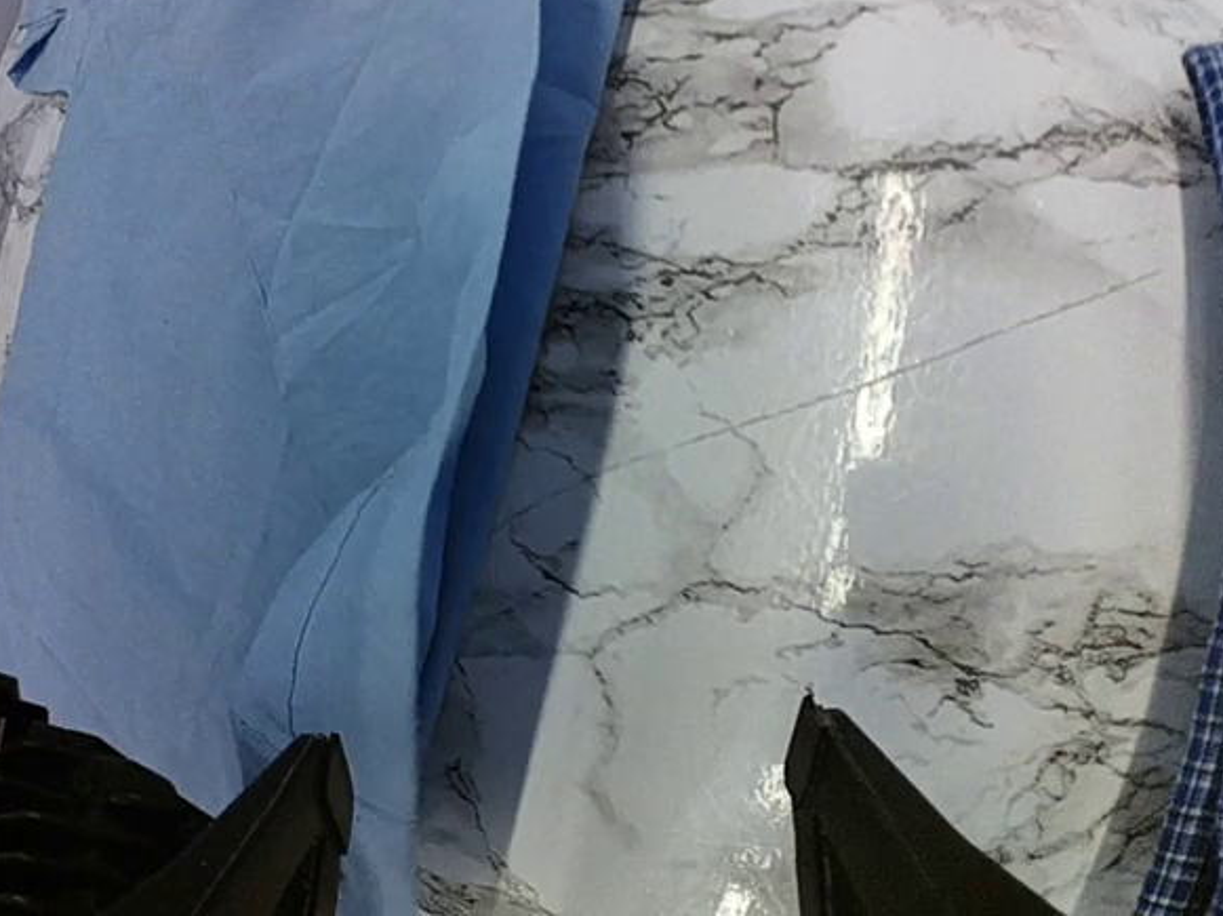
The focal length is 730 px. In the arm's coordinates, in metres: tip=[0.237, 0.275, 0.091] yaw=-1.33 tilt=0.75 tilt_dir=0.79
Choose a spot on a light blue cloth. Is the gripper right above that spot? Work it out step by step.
Light blue cloth: at (232, 514)
Where the gripper would land: (695, 669)
Offset right in the image ≈ -0.158 m
Offset up in the image ≈ 0.039 m
Image right, in the arm's axes = (cos(yaw), sin(yaw)) = (cos(-1.33), sin(-1.33)) = (0.238, -0.971)
Image up, in the arm's axes = (-sin(yaw), cos(yaw)) = (0.971, 0.238)
Move = offset right * image right + offset up * image up = -0.158 * (0.238, -0.971) + 0.039 * (0.971, 0.238) = (0.000, 0.163) m
New position = tip + move = (0.237, 0.275) + (0.000, 0.163) = (0.237, 0.438) m
Distance to move = sqrt(0.000^2 + 0.163^2) = 0.163 m
Lined up (within 0.02 m)? 0.163 >= 0.02, so no
